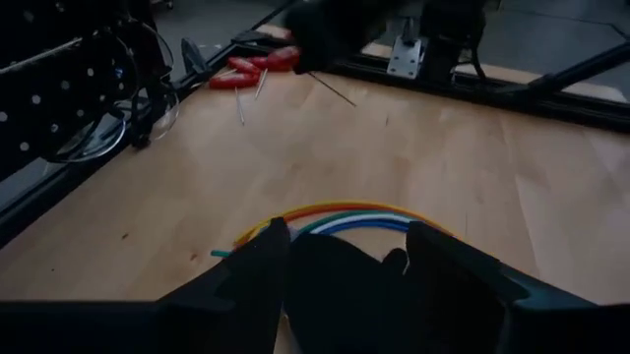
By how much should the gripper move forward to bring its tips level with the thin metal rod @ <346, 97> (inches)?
Roughly 17.1 inches.

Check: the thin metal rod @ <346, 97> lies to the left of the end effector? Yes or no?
No.

